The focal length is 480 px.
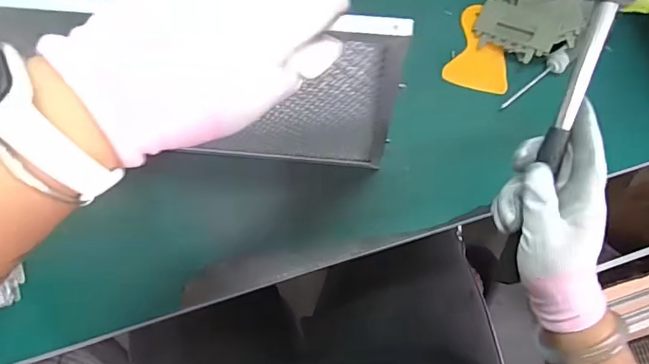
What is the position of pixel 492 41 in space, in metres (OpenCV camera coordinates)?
(0.184, -0.153, 0.519)

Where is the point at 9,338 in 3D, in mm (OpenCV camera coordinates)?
(-304, 154, 482)

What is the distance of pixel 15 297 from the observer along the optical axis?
48.2 centimetres

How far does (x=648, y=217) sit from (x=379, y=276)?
712mm

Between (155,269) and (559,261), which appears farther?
(155,269)

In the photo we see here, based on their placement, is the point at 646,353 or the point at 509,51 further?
the point at 646,353

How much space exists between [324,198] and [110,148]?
1.142 ft

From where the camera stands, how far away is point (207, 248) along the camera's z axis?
55.5 cm

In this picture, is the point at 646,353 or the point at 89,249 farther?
the point at 646,353

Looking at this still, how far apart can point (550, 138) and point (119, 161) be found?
294 millimetres

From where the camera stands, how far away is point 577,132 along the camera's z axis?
1.131ft

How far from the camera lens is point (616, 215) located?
1.039 m

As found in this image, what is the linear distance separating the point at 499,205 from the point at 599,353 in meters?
0.148

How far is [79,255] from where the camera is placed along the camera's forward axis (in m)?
0.515

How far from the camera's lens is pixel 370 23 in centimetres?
25.9

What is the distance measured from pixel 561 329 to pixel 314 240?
28.8 cm

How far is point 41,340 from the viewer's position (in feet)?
1.636

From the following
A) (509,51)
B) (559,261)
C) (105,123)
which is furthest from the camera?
(509,51)

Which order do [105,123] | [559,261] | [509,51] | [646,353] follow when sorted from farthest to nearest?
[646,353] > [509,51] > [559,261] > [105,123]

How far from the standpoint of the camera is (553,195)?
13.46 inches

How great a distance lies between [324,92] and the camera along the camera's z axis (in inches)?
13.57

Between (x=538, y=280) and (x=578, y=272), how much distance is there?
0.030 metres

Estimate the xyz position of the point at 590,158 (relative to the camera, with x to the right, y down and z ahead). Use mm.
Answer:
(196, -17, 340)
